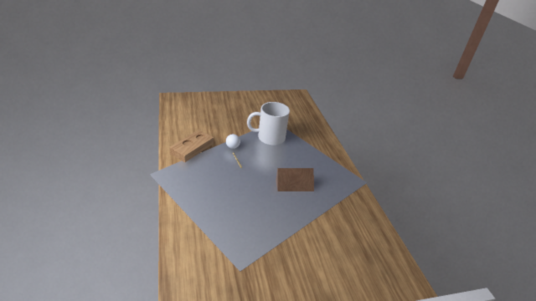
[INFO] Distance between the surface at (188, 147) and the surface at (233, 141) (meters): 0.122
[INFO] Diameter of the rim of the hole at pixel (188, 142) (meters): 0.028
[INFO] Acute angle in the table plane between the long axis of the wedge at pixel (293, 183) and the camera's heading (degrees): 80
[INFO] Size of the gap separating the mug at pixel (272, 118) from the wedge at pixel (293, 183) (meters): 0.151
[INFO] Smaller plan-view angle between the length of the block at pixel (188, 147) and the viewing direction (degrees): 31
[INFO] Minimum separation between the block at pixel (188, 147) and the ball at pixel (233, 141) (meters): 0.036
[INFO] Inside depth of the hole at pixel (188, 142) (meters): 0.006
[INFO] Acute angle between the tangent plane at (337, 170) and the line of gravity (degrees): 90
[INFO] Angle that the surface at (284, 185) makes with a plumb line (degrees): 45
